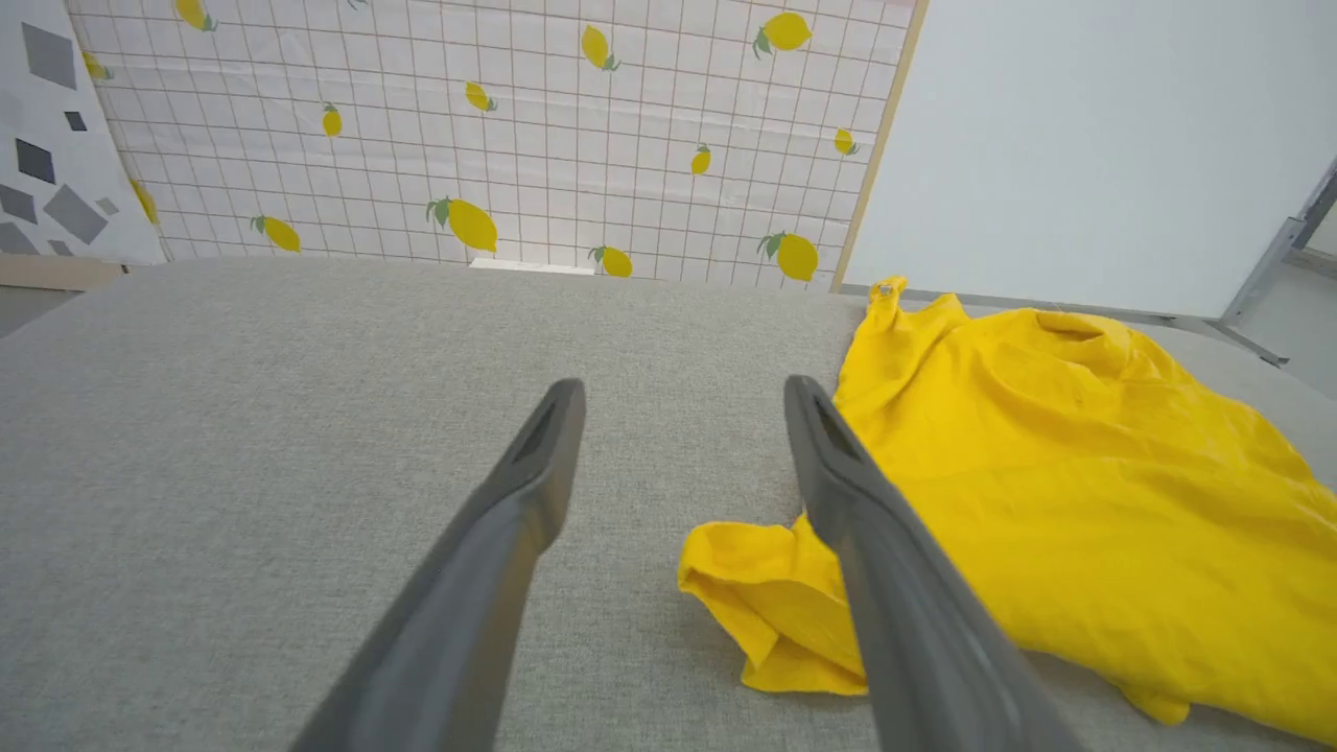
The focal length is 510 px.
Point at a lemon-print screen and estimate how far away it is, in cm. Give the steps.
Location: (471, 137)
Opposite edges: (115, 144), (877, 144)
Apparent size = 877 − 115 = 762 px
Actual size ≈ 124.9 cm
Distance from the camera = focal length × actual size / apparent size = 510 × 124.9 / 762 = 83.6 cm
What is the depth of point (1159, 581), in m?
0.189
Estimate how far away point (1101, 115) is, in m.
0.970
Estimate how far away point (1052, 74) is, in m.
0.927
